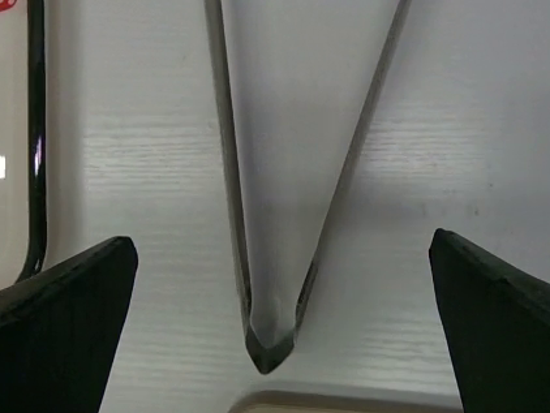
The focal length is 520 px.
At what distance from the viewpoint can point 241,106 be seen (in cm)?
22.5

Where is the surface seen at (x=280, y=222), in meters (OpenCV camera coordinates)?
(0.003, 0.007, 0.228)

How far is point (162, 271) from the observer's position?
0.236 m

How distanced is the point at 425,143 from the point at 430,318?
7.7 cm

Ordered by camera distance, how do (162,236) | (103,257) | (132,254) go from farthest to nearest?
1. (162,236)
2. (132,254)
3. (103,257)

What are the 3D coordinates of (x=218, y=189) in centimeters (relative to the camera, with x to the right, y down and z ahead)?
(-2.5, -0.8, 23.0)

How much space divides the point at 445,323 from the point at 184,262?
0.131m

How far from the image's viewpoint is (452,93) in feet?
0.704

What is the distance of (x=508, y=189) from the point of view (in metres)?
0.216

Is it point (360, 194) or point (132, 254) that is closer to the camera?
point (132, 254)

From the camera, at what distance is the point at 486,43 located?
211 mm

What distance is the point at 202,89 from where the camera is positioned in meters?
0.226

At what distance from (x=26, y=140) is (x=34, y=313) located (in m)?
0.159

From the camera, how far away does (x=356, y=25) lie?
0.708 ft

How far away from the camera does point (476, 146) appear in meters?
0.216

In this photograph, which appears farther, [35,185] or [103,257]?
[35,185]

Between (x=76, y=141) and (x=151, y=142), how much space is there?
3.5 cm

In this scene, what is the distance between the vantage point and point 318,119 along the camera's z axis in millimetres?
222

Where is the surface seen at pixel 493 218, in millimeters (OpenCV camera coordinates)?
(94, 5, 218)

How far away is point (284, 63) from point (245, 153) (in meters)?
0.043

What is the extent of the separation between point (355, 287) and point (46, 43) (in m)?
0.173

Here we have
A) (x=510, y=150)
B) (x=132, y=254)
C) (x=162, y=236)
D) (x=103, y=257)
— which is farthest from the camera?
(x=162, y=236)

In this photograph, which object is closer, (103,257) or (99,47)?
(103,257)
